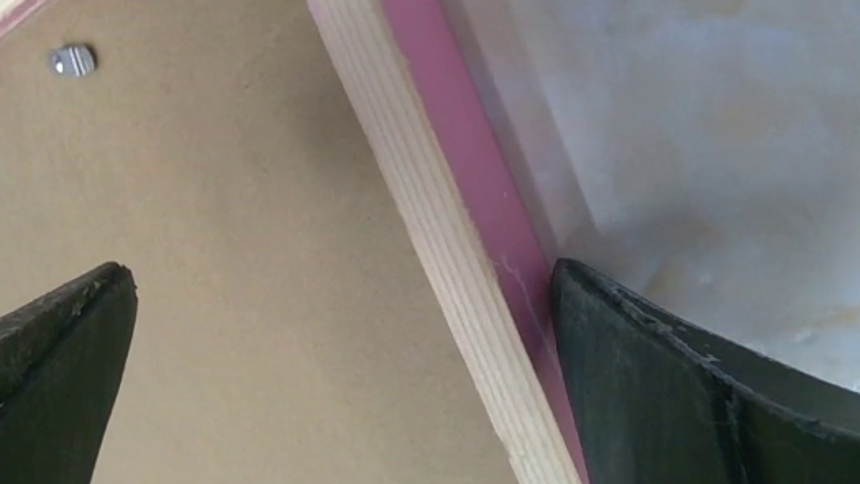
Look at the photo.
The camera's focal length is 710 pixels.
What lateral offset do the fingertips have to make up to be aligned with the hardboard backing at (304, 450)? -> Probably 1.3 cm left.
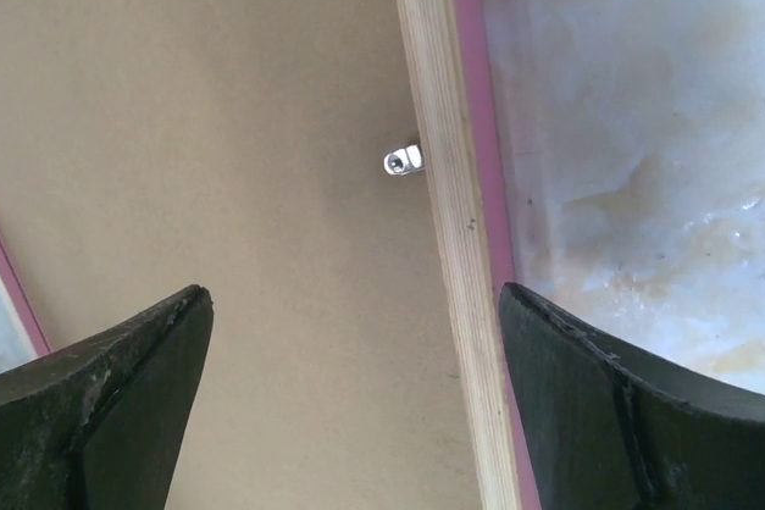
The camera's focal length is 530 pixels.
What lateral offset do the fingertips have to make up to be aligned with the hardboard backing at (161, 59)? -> Probably 7.9 cm left.
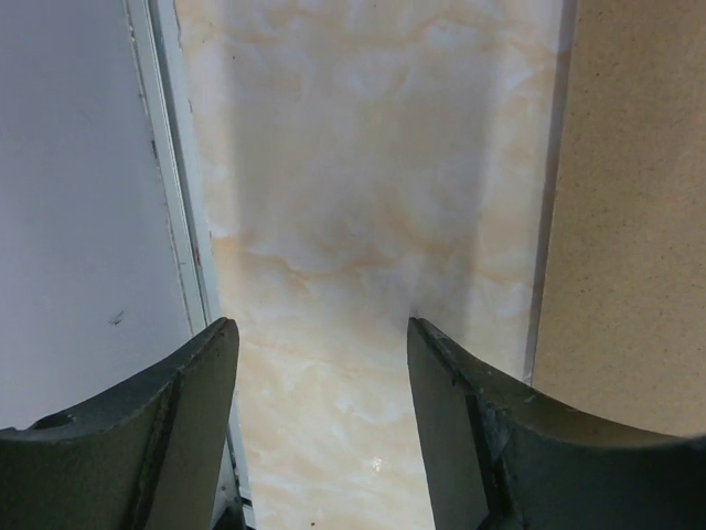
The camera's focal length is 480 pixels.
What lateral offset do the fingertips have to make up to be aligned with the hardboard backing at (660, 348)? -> Probably 8.7 cm right.
